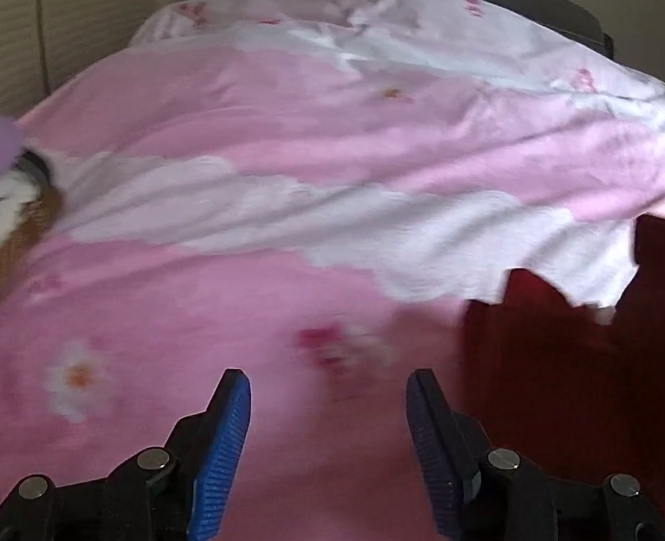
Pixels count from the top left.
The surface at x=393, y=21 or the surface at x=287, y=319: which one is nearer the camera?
the surface at x=287, y=319
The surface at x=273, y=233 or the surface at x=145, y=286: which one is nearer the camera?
the surface at x=145, y=286
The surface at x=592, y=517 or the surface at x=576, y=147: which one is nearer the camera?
the surface at x=592, y=517
